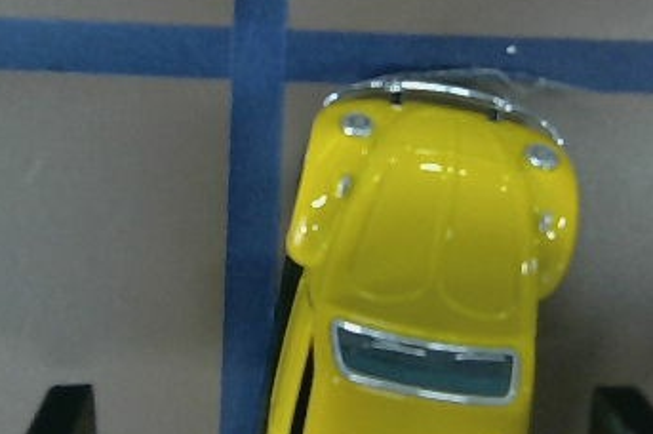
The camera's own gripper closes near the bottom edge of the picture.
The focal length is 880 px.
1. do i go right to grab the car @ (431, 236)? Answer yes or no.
yes
